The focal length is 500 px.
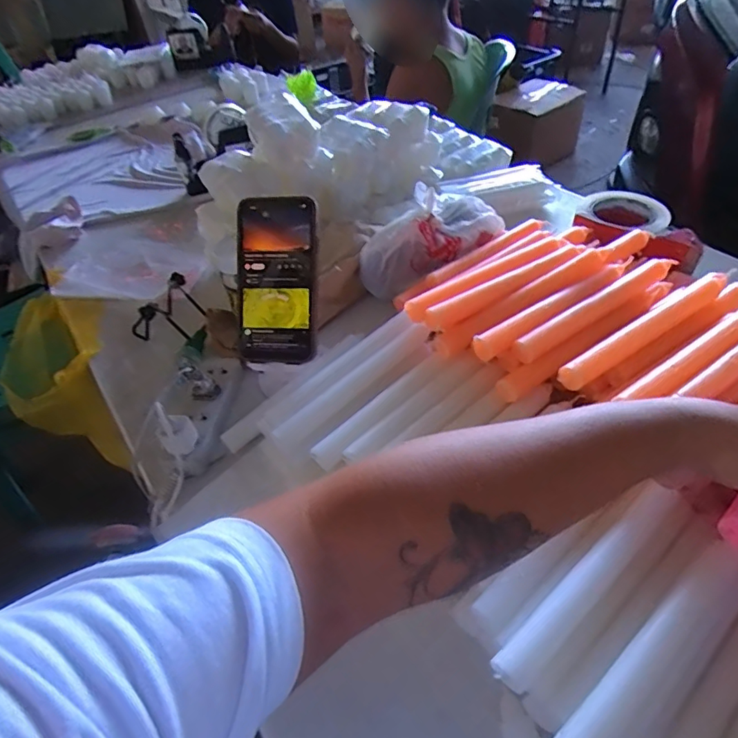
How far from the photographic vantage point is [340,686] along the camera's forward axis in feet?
1.114

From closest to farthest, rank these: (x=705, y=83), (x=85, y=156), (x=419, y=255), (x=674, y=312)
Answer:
1. (x=674, y=312)
2. (x=419, y=255)
3. (x=705, y=83)
4. (x=85, y=156)

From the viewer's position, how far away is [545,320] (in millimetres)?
470

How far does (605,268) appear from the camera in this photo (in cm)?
51.0

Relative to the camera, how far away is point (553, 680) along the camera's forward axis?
301 millimetres

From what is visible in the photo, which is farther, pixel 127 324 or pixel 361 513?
pixel 127 324

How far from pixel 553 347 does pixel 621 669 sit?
26.0 centimetres

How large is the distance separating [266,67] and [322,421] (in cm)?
258.1

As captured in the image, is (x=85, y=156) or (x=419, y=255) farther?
(x=85, y=156)

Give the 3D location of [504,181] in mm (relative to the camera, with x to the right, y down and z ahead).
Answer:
(225, -311, 824)

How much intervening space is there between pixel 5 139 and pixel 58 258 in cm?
97.2

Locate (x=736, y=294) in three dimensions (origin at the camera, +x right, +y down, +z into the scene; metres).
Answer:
(0.375, -0.077, 0.507)

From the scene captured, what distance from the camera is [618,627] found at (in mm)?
326

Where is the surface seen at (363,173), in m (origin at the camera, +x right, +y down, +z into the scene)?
(-0.009, -0.293, 0.746)

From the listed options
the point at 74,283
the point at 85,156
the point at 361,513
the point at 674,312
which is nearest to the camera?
the point at 361,513

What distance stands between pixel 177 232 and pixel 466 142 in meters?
0.561

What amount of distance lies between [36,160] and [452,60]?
3.461ft

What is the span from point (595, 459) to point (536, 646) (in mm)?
125

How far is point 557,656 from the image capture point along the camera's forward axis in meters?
0.304

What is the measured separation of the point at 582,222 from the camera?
669 millimetres

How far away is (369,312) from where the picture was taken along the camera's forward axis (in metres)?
0.640

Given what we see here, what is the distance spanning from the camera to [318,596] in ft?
0.755

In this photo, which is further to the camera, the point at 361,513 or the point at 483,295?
the point at 483,295
